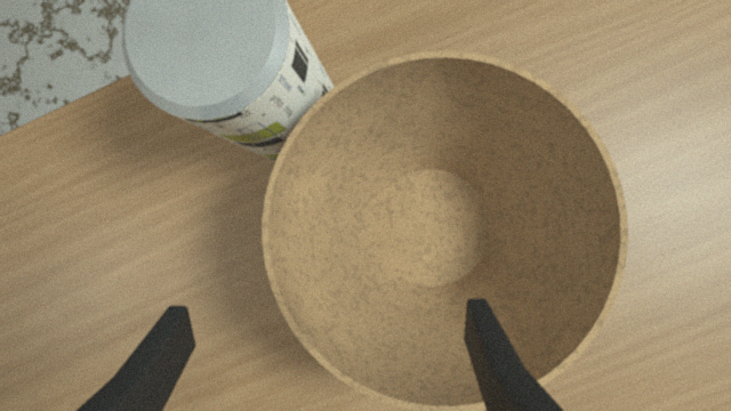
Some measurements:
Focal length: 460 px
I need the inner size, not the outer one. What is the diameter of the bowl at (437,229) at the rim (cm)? 14.8
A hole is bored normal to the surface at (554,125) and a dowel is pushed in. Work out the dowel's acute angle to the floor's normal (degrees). 73
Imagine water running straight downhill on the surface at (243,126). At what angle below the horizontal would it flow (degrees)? 90
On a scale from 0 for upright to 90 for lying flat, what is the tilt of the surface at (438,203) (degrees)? 90
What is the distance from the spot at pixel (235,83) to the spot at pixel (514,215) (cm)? 16.5
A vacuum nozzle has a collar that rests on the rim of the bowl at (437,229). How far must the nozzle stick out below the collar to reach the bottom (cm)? 8.2
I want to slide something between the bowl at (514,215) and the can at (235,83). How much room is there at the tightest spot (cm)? 0.6
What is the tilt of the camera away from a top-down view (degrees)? 6
